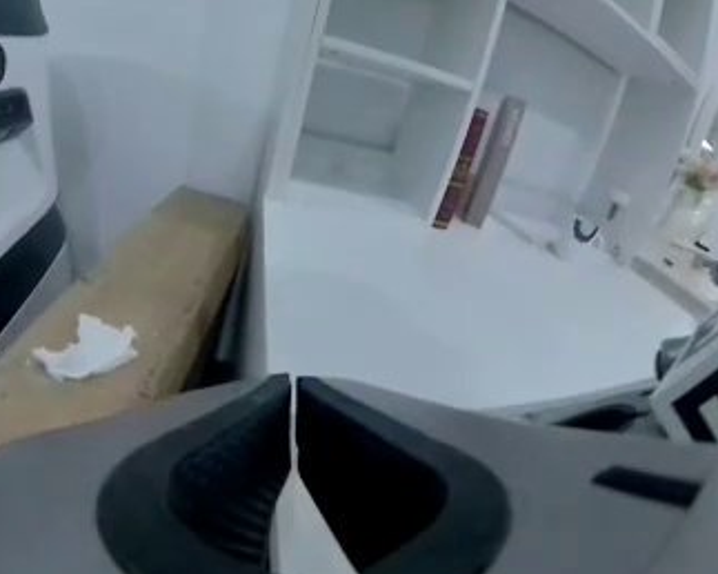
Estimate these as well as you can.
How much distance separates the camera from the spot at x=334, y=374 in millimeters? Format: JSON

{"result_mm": 262}

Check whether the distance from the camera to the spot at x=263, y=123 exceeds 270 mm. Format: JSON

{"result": true}

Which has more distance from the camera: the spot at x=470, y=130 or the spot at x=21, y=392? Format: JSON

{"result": "spot at x=470, y=130"}

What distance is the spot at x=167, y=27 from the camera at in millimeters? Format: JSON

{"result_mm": 470}

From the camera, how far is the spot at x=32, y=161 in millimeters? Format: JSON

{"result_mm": 337}

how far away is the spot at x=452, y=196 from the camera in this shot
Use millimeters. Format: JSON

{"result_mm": 597}

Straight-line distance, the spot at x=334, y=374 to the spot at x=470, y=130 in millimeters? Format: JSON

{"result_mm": 474}

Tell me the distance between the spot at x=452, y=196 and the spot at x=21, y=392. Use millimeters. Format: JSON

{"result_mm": 652}

